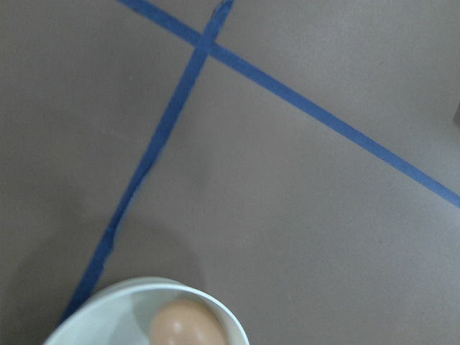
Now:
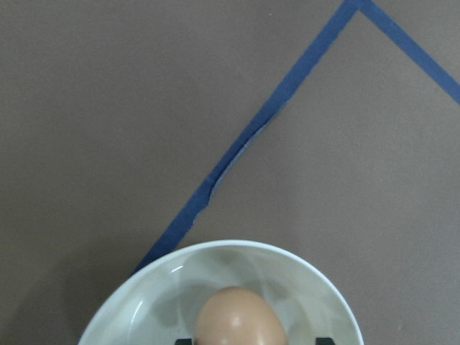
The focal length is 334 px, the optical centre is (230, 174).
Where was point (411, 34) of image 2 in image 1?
[257, 67]
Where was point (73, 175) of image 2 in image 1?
out of view
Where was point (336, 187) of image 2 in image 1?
[218, 207]
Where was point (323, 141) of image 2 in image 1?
[200, 173]
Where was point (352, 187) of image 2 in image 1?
[231, 203]
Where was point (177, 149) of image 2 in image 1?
[74, 212]
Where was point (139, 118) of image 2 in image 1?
[33, 194]
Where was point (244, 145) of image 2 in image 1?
[133, 194]
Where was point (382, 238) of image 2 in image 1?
[263, 236]
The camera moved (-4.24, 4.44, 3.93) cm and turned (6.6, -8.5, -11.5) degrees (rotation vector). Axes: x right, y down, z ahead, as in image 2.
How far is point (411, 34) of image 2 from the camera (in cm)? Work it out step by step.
In image 1: (257, 67)
Lens distortion: small
With the camera's turn undone = (257, 67) rotated by (-6.6, 8.5, 11.5) degrees = (323, 118)
Disparity in x = 323 - 411 = -88 px
Pixels from centre = 323 - 230 = 93 px
Depth = (focal length * move right - pixels from centre * move ahead) / disparity = (334 * (-4.24) - 93 * 3.93) / (-88) = (-1416.16 - 365.49) / (-88) = -1781.65 / (-88) = 20.2 cm
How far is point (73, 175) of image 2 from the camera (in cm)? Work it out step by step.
In image 1: out of view, so can't triangulate
Depth ≈ 17.0 cm
